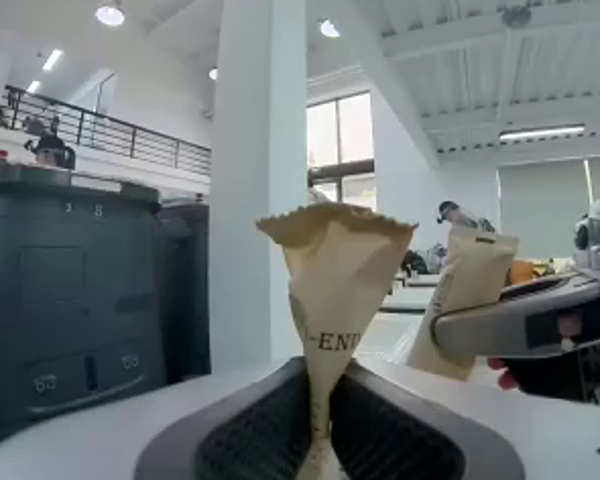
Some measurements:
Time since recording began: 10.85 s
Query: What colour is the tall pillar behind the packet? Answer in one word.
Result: White
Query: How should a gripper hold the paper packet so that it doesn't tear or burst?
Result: Grip it gently but firmly and avoid squeezing too hard.
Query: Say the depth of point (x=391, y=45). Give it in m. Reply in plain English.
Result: I'd estimate 2.16 meters.
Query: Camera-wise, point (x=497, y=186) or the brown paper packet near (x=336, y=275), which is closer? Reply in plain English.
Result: Going with the brown paper packet near (x=336, y=275).
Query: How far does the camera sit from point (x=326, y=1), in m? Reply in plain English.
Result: Depth: 1.53 meters.
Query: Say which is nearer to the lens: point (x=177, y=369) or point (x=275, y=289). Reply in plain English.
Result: The nearer one is point (x=275, y=289).
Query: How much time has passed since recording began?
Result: 10.85 seconds have passed since recording began.
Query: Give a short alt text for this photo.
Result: Gripper holding a paper packet indoors
